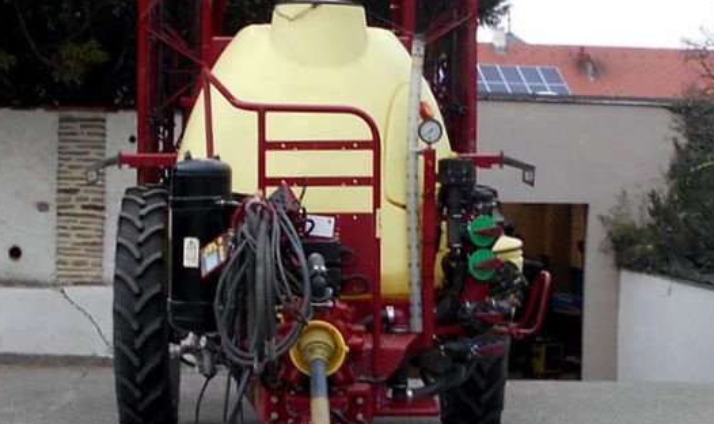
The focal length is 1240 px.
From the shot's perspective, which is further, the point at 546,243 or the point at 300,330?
the point at 546,243

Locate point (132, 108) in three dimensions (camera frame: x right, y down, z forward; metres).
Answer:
(-1.82, -0.84, 9.99)

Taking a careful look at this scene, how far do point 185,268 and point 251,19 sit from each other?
486 cm

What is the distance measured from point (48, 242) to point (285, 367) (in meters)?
5.49

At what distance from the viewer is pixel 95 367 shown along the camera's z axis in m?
9.69

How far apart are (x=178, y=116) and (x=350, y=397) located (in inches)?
136

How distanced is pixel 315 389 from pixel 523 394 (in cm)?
428

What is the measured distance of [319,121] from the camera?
18.6 ft

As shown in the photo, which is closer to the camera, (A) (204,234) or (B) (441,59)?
(A) (204,234)

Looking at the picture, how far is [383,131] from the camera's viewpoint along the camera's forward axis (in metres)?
5.81

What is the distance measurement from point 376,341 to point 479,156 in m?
1.73

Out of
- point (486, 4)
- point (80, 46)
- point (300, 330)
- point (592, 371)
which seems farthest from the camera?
point (592, 371)

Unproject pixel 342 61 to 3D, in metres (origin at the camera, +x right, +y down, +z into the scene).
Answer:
(-0.07, -0.73, 6.00)

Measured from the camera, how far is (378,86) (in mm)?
5960

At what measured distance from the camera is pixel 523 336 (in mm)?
5637

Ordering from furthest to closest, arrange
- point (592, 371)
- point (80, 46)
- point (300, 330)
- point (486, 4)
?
1. point (592, 371)
2. point (486, 4)
3. point (80, 46)
4. point (300, 330)

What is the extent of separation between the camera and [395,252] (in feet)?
17.8

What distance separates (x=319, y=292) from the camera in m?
4.79

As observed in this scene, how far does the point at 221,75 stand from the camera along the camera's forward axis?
6.38 m

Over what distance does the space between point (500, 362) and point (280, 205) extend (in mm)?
1844

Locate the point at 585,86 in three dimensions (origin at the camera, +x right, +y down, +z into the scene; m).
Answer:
(5.95, -3.27, 32.51)

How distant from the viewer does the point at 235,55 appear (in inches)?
254

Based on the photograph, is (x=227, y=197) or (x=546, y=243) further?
(x=546, y=243)
